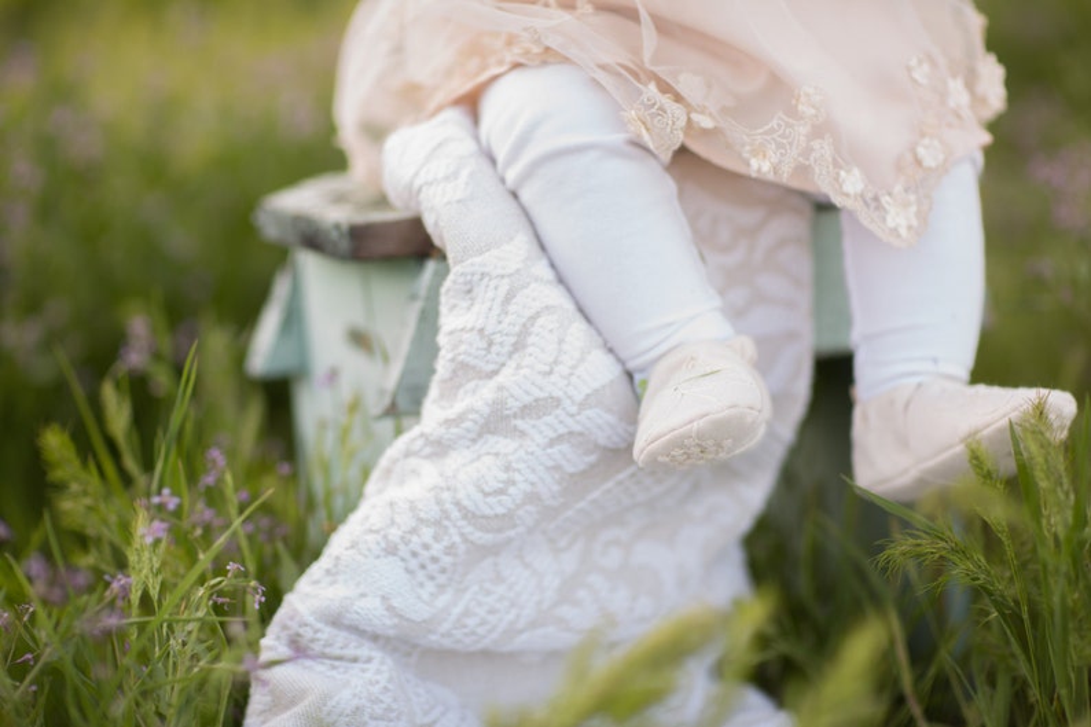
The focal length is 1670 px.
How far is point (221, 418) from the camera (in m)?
1.051
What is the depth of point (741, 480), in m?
0.932
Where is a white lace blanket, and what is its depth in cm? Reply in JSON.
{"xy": [540, 494], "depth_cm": 83.0}
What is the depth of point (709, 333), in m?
0.813
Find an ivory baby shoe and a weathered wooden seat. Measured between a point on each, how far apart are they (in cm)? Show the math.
Ivory baby shoe: pixel (940, 432), depth ≈ 81.7 cm
Weathered wooden seat: pixel (395, 305), depth ≈ 97.1 cm
Difference across the image ≈ 28.8 cm
Depth difference = 97.1 - 81.7 = 15.4 cm
Distance = √(difference across the image² + depth difference²) = √(28.8² + 15.4²) = 32.7 cm
